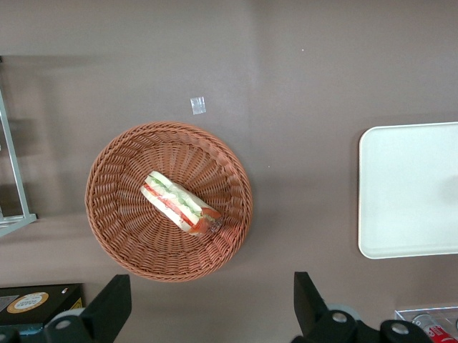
Looking at this image, would you say the basket at (122, 236) sits more than 1 m from the gripper's fingertips in a direct line? True or false?
False.

From the camera's view, does the gripper sit left or right of the sandwich at (180, 204)?
Right.

